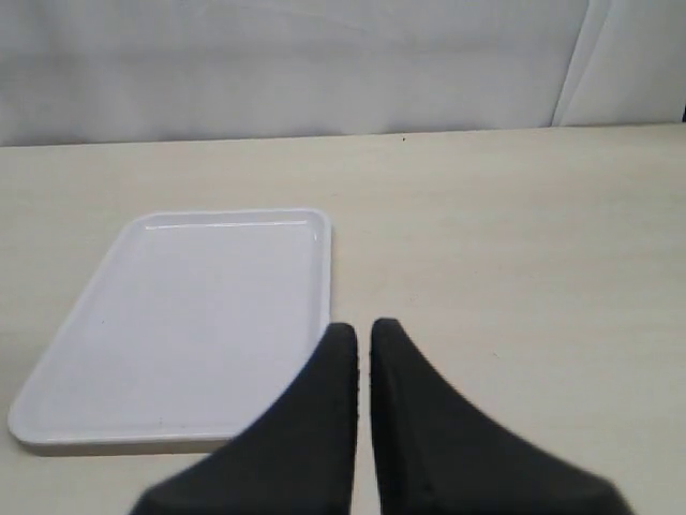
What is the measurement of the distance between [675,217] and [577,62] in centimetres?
22.6

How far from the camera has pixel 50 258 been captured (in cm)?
47.9

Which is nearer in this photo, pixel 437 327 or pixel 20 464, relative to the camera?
pixel 20 464

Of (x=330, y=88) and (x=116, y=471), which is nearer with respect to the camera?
(x=116, y=471)

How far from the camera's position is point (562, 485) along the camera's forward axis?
0.179 ft

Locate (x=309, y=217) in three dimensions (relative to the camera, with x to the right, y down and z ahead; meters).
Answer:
(-0.031, -0.018, 0.507)

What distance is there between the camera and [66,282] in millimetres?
447

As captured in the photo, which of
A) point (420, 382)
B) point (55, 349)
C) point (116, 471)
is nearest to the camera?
point (420, 382)

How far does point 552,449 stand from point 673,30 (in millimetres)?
528

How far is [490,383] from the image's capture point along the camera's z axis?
338 mm

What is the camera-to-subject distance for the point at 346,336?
10.6 cm

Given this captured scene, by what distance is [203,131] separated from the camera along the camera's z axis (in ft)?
2.263

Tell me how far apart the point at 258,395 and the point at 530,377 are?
0.174 m

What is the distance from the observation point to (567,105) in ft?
2.162

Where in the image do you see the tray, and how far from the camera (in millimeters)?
[183, 311], 405 millimeters

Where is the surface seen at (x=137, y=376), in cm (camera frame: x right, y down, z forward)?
(-13.5, 9.2, 35.2)

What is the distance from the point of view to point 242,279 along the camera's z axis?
0.436 metres

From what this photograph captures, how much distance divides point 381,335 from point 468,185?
19.07 inches
